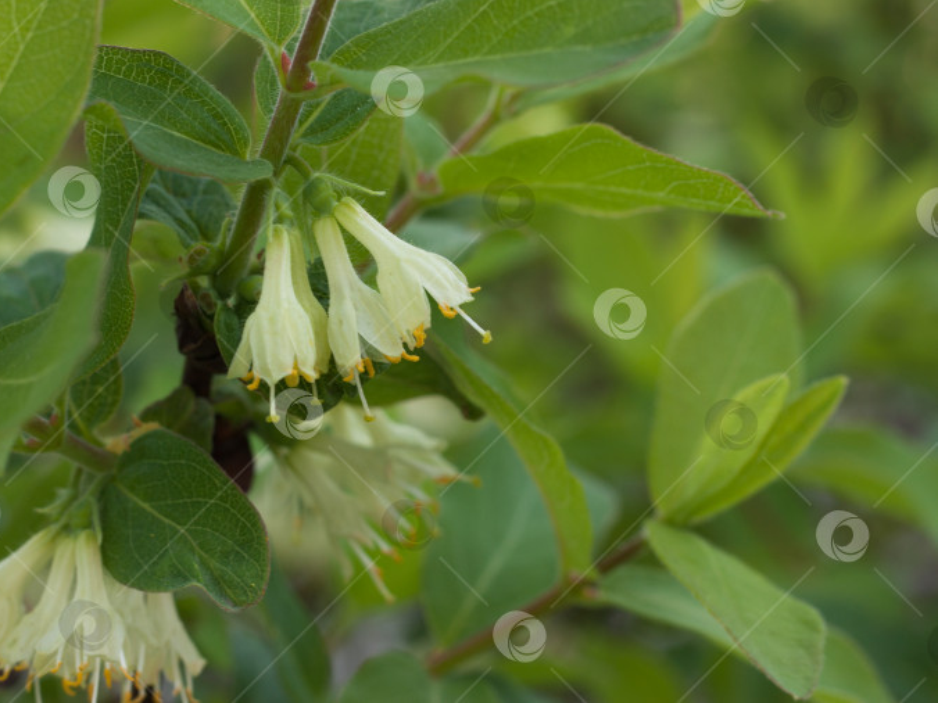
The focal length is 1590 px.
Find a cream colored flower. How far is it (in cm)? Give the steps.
Pixel: (279, 325)
Edge pixels: (269, 420), (285, 229)
Span in pixels = √((285 - 269)² + (420 - 229)²) = 192 px
Actual span ≈ 1.6 cm
Depth = focal length · actual span / span in pixels = 1590 · 1.6 / 192 = 13.2 cm
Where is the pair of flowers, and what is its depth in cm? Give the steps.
Pixel: (351, 307)
Edge pixels: (232, 359), (454, 265)
Span in pixels = √((454 - 232)² + (359 - 265)²) = 241 px
Actual span ≈ 2.1 cm
Depth = focal length · actual span / span in pixels = 1590 · 2.1 / 241 = 13.9 cm
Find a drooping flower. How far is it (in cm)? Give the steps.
Pixel: (353, 481)
Edge pixels: (256, 501), (450, 465)
Span in pixels = √((450 - 256)² + (501 - 465)²) = 197 px
Actual span ≈ 2.1 cm
Depth = focal length · actual span / span in pixels = 1590 · 2.1 / 197 = 16.9 cm
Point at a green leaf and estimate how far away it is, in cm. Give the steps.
Pixel: (595, 176)
Edge pixels: (443, 162), (765, 210)
Span in pixels = √((765 - 443)² + (210 - 162)²) = 326 px
Actual span ≈ 3.2 cm
Depth = focal length · actual span / span in pixels = 1590 · 3.2 / 326 = 15.6 cm
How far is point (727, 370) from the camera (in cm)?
18.4
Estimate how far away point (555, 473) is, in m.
0.163
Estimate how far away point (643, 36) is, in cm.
12.2
